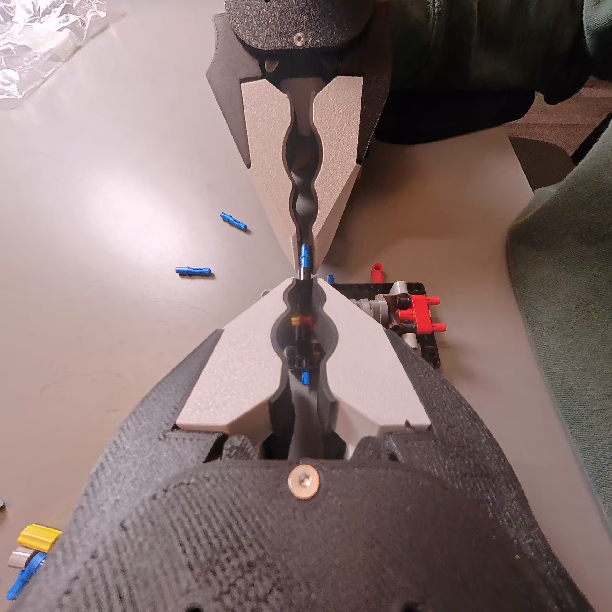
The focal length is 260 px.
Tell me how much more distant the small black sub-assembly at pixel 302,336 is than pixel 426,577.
Depth difference is 103 mm.
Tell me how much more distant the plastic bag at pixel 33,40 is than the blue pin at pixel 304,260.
Depth difference is 150 mm.
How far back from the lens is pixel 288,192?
Depth: 141 mm.
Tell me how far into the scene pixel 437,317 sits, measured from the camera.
About 170 mm.
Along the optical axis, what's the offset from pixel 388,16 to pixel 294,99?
27 mm, approximately.
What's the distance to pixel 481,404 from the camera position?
Maybe 148 mm.
